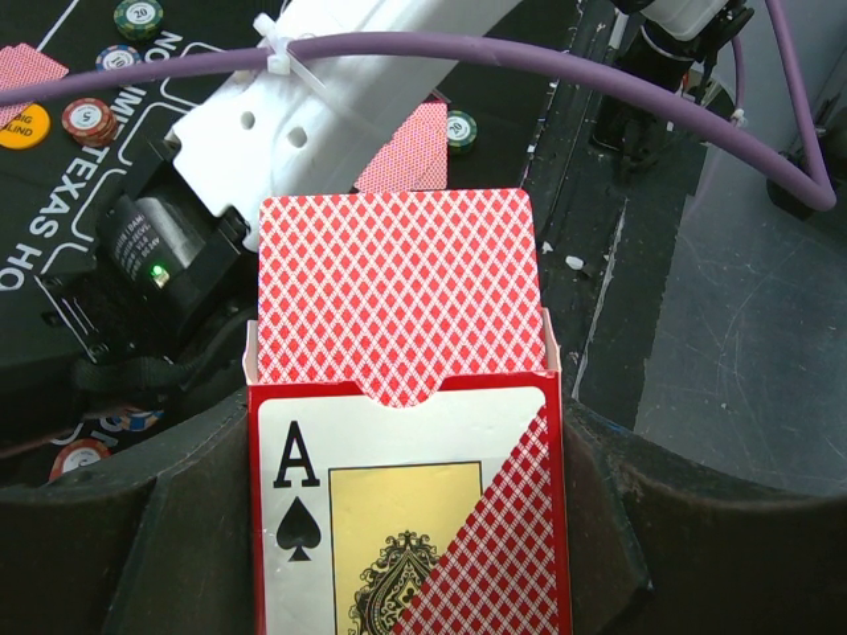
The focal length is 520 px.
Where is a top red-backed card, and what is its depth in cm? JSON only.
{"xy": [392, 294], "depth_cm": 11.4}
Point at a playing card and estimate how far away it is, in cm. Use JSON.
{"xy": [389, 470], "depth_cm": 10.3}
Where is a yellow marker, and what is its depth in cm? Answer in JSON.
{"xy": [28, 128], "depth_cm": 46.3}
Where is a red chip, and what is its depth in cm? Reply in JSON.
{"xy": [86, 450], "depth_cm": 37.7}
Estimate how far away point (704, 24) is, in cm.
41.5
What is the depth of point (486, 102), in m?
0.515
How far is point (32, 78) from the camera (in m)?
0.479
